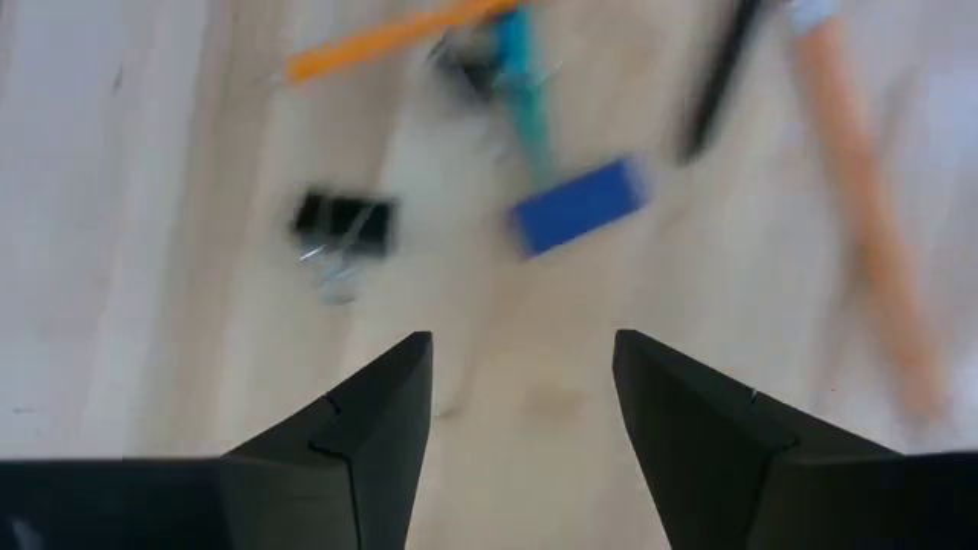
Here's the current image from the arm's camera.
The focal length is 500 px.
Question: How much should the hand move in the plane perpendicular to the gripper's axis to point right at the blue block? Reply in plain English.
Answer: Slide 0.9 in to the right and 0.6 in up.

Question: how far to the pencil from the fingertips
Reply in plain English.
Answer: Approximately 4.5 in.

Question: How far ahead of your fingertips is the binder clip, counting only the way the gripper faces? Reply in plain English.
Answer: 2.7 in forward.

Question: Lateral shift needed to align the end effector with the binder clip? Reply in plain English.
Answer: Something like 2.4 in to the left.

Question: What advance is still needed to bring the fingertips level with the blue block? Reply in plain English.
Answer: Looks like 3.1 in.

